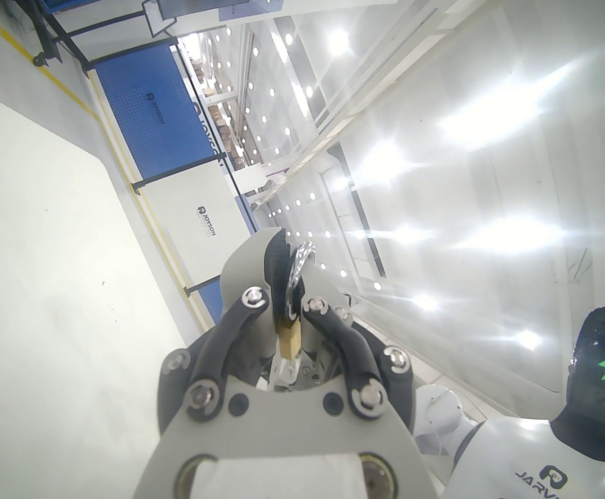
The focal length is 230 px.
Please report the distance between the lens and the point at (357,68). ~402 cm
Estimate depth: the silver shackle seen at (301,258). ~12 cm
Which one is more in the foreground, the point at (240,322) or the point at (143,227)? the point at (240,322)
